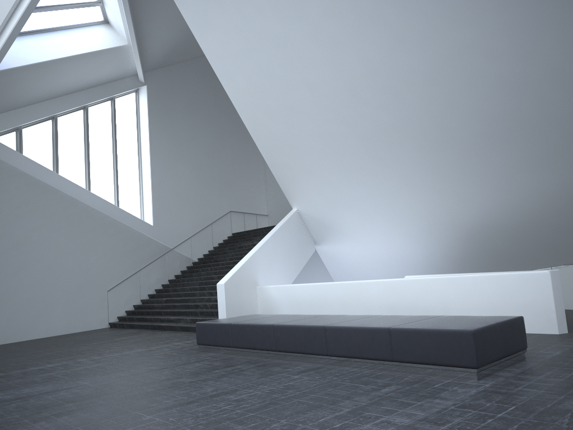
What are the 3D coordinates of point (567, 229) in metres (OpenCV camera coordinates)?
(6.31, 0.32, 11.13)

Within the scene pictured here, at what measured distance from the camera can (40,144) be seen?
16761 mm

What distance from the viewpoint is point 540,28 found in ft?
25.8

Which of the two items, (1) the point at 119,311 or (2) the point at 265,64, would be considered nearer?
(2) the point at 265,64

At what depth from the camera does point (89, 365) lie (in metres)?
8.99

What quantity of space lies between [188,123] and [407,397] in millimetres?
19258

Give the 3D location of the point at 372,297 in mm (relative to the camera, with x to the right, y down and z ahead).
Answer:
(1977, 1875, 11349)

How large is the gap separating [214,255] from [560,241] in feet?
45.7

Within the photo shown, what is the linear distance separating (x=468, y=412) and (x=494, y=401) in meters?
0.46

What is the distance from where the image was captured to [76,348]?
1184 centimetres

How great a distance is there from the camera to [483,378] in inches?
227

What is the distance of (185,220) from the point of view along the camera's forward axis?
21557mm

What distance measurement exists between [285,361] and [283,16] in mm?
7232

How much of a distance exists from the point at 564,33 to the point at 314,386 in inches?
257

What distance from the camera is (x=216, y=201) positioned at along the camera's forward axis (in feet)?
77.3

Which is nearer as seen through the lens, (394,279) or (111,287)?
(394,279)

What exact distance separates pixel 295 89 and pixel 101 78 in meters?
9.06

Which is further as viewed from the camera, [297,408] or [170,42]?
[170,42]

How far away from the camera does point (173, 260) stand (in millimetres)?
20604

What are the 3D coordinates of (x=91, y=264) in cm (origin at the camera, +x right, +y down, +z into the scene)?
(-675, 171, 1717)

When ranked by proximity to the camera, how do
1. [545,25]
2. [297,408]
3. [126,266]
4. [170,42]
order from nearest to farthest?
[297,408] < [545,25] < [126,266] < [170,42]

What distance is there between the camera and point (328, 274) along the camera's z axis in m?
23.9

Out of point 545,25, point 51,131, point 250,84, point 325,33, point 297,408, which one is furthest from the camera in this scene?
point 51,131
